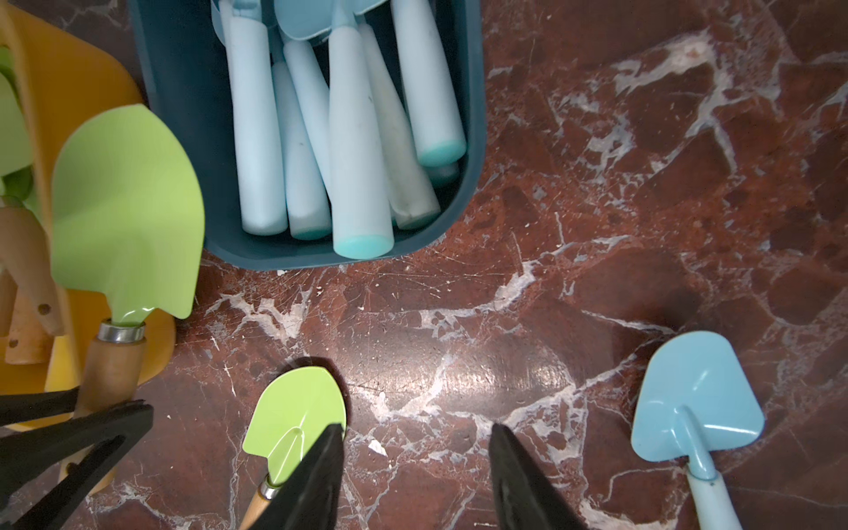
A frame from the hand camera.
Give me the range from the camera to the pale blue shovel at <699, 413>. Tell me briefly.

Somewhere near 19.0 centimeters.

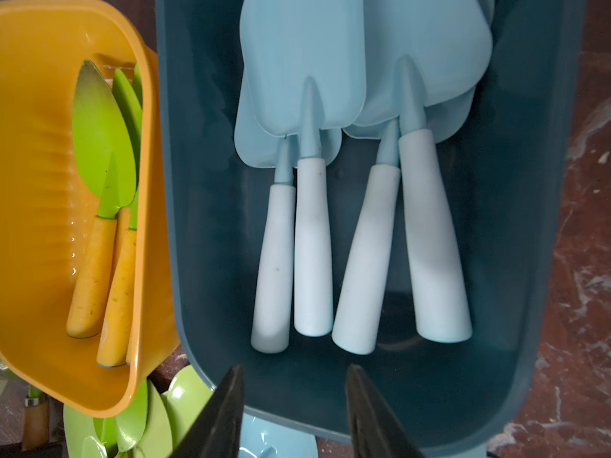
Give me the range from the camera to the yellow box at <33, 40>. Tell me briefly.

Somewhere near 18.6 centimeters.

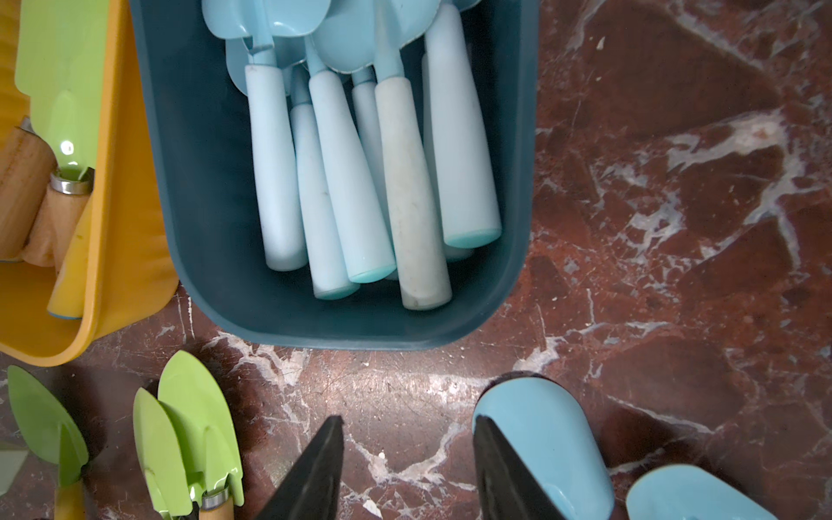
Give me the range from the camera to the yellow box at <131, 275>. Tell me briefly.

Somewhere near 17.2 centimeters.

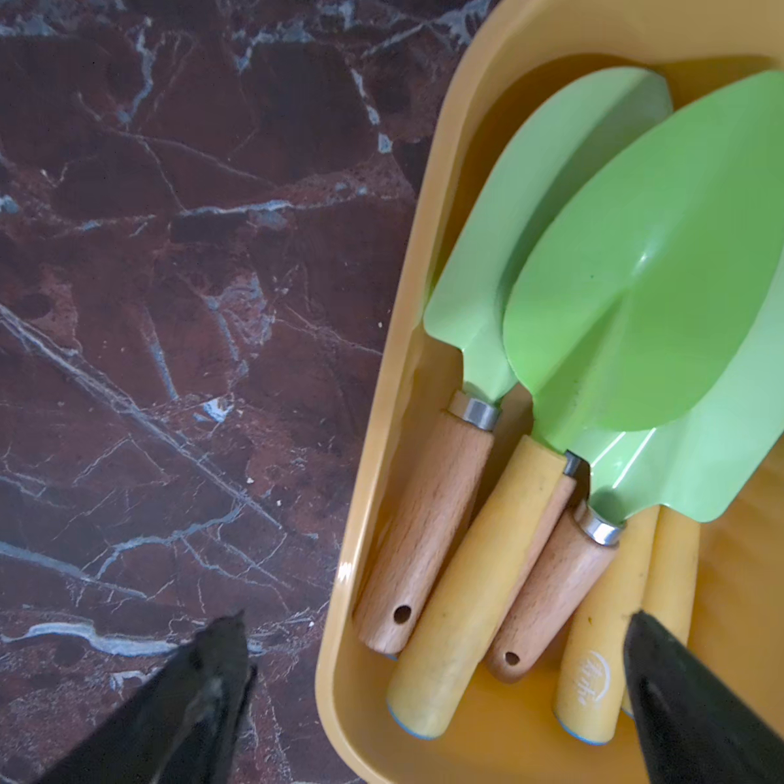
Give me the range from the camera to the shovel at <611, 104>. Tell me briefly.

Somewhere near 12.2 centimeters.

